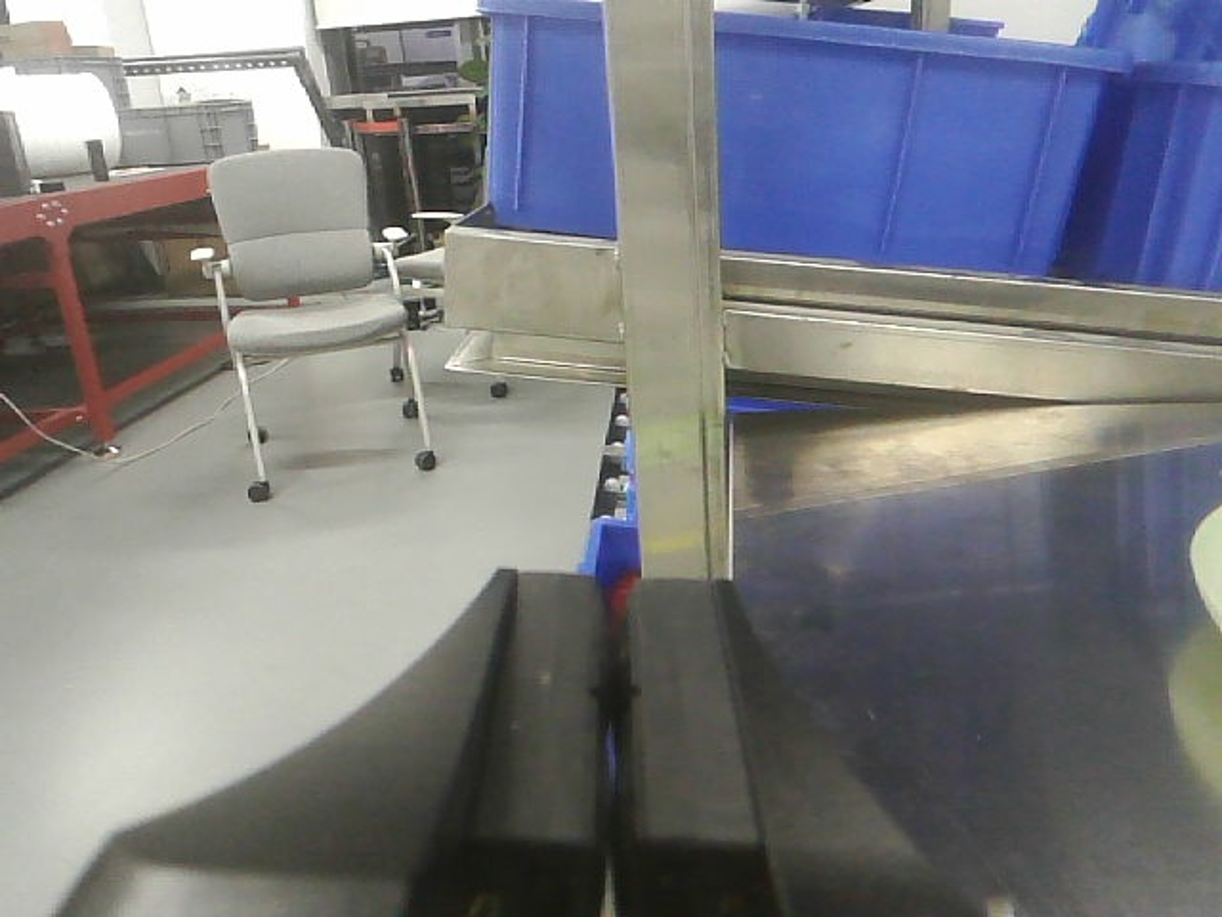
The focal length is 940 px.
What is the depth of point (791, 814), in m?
0.071
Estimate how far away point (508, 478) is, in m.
2.445
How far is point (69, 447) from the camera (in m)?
2.877
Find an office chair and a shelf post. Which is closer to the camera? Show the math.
Office chair: pixel (306, 268), depth ≈ 249.8 cm
Shelf post: pixel (665, 287), depth ≈ 59.9 cm
Comparison: 59.9 < 249.8
Closer: shelf post
